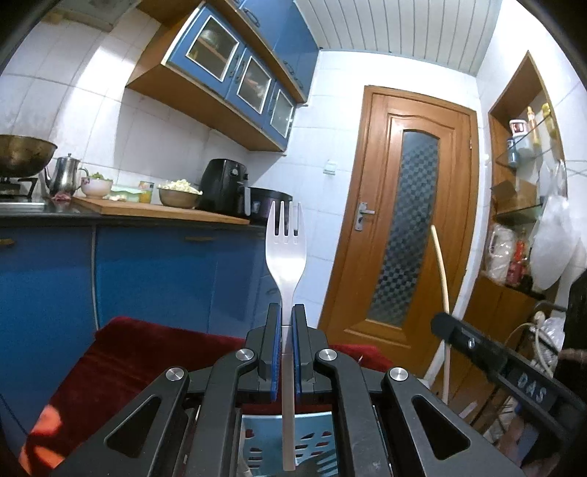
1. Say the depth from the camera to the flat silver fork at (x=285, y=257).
13.5 centimeters
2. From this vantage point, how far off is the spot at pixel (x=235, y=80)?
82.4 centimeters
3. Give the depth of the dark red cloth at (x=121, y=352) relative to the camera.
25.4 centimeters
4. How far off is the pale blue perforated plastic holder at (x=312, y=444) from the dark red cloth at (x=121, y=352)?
30.1 centimeters
